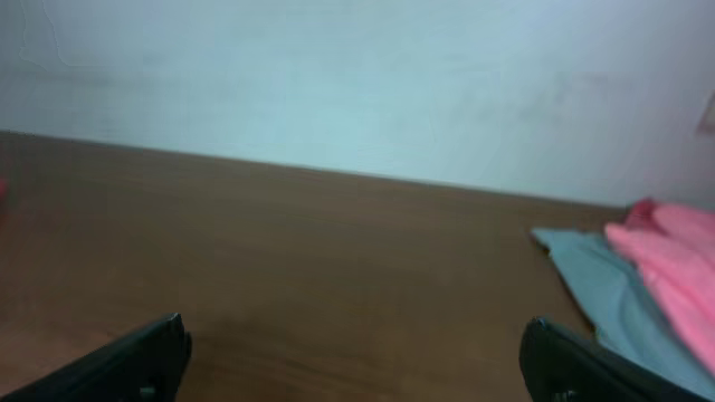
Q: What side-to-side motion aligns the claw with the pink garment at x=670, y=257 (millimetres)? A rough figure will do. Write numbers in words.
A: three hundred thirty-eight millimetres to the right
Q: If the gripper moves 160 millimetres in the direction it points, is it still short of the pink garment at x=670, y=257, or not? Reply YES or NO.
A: YES
